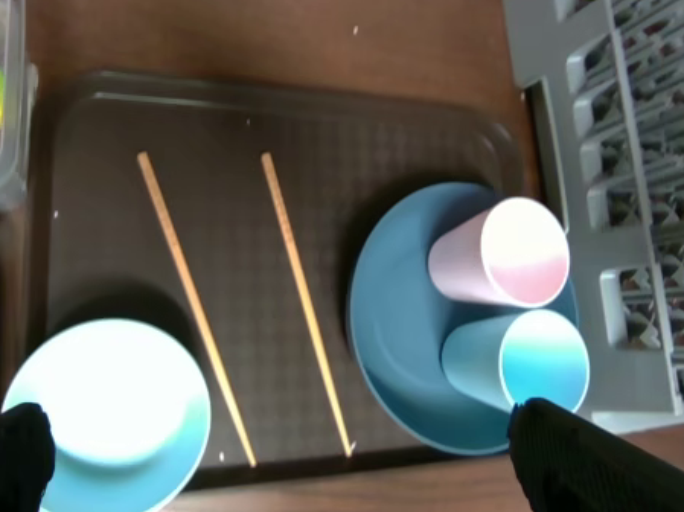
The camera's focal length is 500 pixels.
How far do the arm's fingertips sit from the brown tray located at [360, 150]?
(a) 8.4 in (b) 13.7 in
b
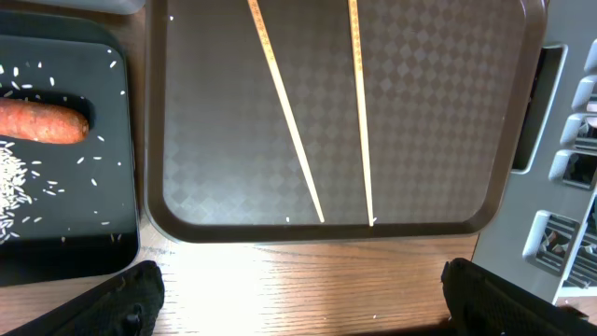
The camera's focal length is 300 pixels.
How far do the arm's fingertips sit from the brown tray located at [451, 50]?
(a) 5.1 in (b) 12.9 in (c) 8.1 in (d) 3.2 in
b
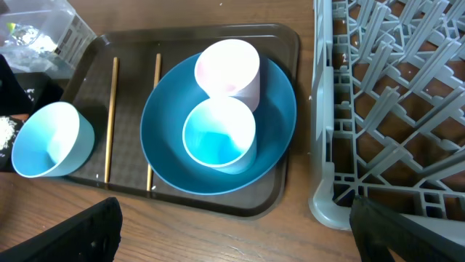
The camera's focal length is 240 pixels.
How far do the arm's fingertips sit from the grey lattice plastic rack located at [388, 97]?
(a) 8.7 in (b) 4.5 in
a
